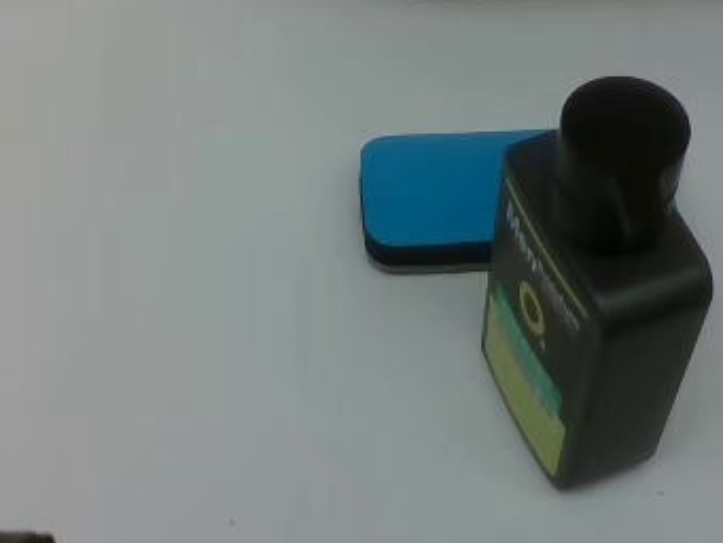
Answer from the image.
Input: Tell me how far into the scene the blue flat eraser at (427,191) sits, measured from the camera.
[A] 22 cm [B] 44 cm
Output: B
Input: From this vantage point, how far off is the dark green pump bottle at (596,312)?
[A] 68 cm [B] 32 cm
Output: B
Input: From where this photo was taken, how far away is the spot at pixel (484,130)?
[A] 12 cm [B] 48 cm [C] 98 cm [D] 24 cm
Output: B
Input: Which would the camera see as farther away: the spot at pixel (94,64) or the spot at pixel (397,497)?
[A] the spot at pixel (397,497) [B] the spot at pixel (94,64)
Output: B
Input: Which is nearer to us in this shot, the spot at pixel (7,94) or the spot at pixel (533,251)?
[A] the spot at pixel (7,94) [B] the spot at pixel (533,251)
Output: B
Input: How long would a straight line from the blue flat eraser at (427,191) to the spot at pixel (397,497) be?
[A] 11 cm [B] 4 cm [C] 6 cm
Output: A
